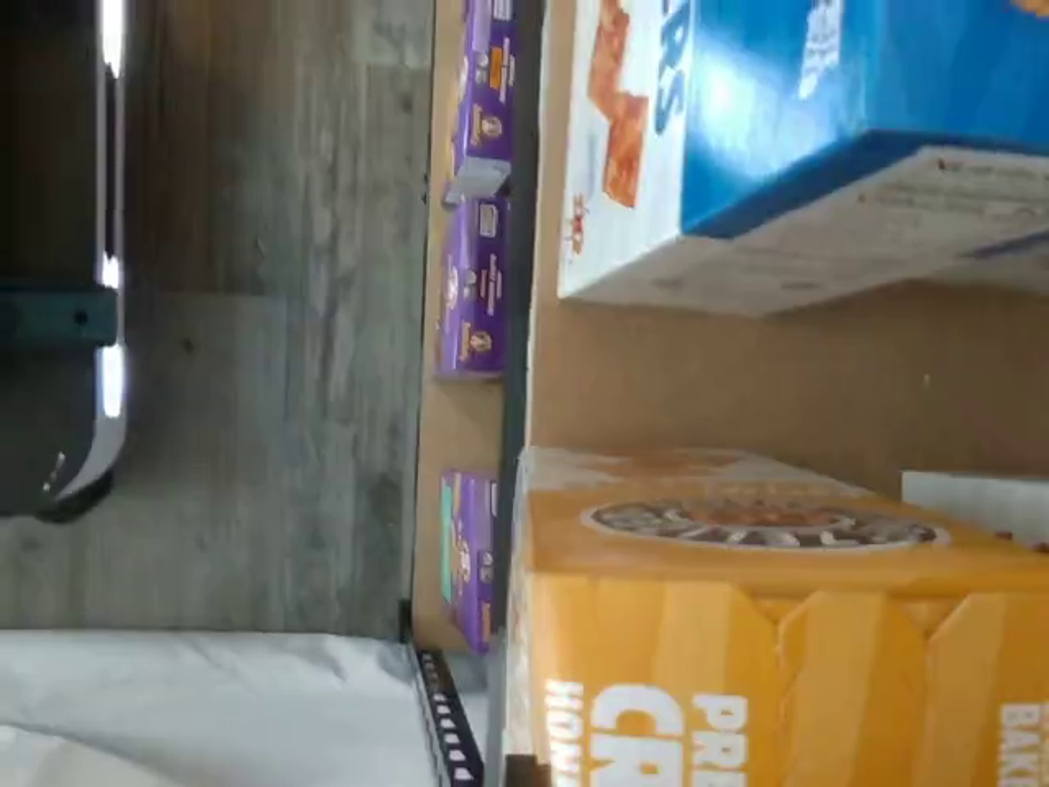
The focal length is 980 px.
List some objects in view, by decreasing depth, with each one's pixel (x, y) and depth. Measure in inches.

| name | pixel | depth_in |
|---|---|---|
| white plastic sheet | [77, 709] | 37.9 |
| purple box | [467, 499] | 32.2 |
| purple box | [481, 140] | 31.2 |
| purple box | [472, 330] | 31.1 |
| black metal cart | [63, 364] | 26.5 |
| blue and white box | [725, 156] | 7.2 |

